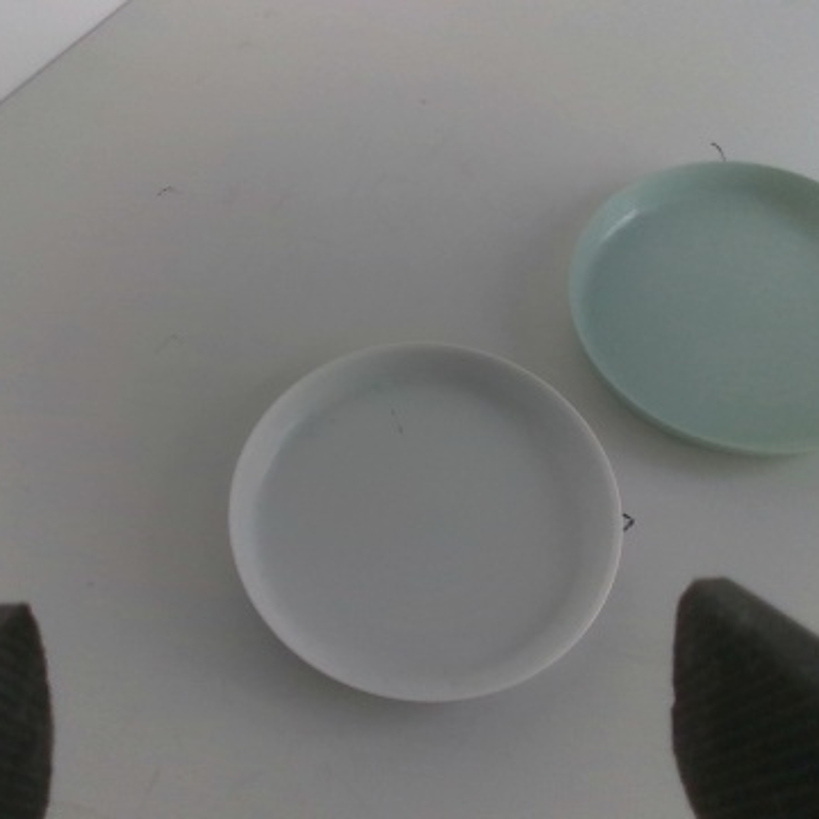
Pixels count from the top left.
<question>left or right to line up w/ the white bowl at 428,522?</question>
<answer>Right for the white bowl at 428,522.</answer>
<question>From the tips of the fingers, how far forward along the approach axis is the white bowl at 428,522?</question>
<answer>36.1cm or so.</answer>
